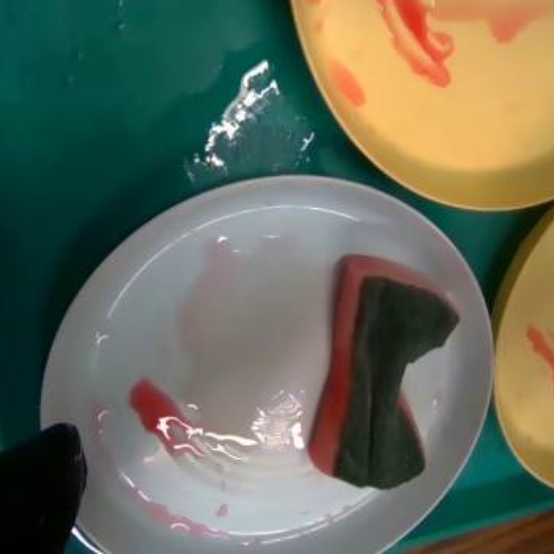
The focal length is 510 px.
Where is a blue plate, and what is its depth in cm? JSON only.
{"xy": [222, 320], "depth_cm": 21.0}
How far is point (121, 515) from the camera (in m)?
0.212
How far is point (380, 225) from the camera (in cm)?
21.1
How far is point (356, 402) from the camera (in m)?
0.210
